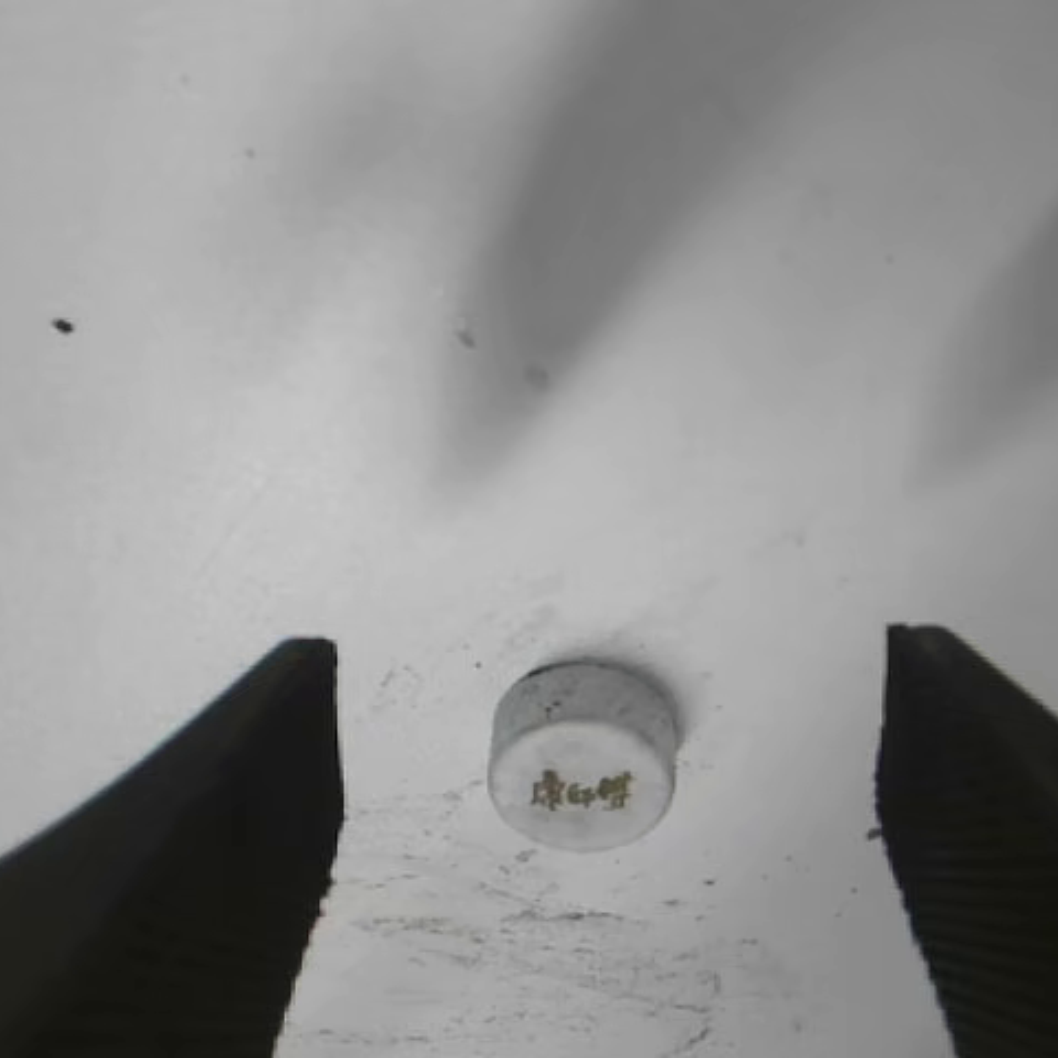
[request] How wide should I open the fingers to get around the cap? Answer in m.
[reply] 0.029
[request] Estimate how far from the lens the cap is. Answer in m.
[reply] 0.163
